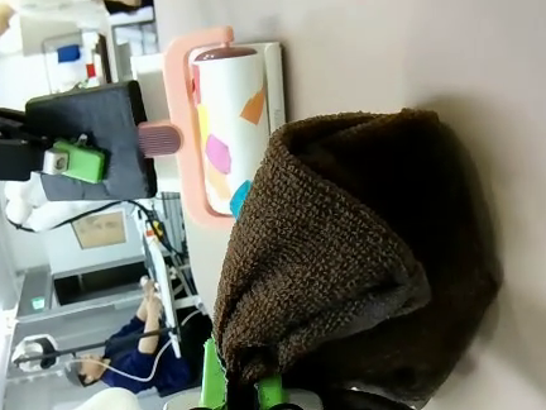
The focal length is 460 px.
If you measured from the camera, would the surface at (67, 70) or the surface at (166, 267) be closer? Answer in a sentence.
It looks like the surface at (166, 267) is nearer.
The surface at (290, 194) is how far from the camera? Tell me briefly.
Somewhere near 118 mm.
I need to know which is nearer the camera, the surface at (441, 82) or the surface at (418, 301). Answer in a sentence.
The surface at (418, 301) is closer.
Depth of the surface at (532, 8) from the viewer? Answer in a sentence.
It's about 119 mm away.
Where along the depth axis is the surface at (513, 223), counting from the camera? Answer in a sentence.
The surface at (513, 223) sits about 146 mm away.
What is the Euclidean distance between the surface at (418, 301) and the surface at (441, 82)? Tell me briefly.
approx 88 mm
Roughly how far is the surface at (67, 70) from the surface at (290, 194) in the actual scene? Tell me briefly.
5504 mm or so.
